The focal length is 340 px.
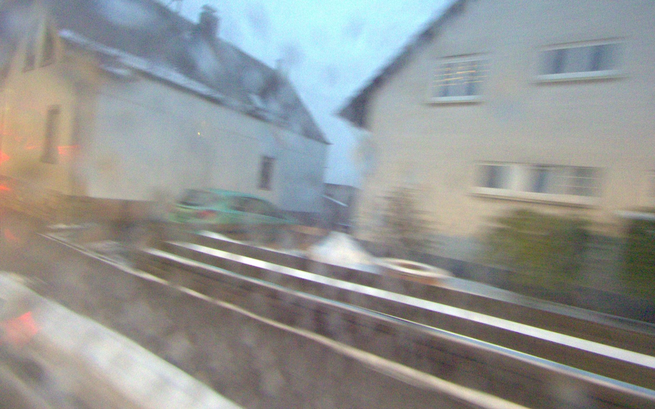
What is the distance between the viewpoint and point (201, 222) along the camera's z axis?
7476mm

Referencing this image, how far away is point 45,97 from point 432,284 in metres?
12.9

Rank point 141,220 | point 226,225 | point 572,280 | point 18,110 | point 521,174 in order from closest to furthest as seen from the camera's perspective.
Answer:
point 572,280
point 226,225
point 521,174
point 141,220
point 18,110

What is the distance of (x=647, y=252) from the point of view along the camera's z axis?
467cm

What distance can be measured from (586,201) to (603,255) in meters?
1.13

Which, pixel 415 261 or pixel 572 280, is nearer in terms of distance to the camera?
pixel 572 280

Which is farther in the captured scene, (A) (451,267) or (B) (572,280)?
(A) (451,267)

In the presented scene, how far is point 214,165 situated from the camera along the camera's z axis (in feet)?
42.6

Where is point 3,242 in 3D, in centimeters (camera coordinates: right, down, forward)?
(-681, 57, 706)

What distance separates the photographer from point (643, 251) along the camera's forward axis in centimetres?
470

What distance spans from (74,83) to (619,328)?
13.5m

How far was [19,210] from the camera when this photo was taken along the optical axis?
1177cm

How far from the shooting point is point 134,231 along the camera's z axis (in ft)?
31.4

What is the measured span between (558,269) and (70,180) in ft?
38.3

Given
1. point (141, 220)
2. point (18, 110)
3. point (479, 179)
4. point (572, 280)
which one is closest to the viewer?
point (572, 280)

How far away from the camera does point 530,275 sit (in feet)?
18.6

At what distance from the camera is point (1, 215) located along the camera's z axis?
1041cm

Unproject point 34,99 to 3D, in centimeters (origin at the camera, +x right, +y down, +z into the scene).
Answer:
(-996, -371, 1138)

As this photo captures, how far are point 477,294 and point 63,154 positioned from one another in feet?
37.9

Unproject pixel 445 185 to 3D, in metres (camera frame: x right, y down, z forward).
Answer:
(3.11, -0.73, 8.98)

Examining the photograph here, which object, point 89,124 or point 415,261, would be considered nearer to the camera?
point 415,261

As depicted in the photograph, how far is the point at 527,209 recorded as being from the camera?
6513 millimetres

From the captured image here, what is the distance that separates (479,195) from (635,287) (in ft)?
13.2
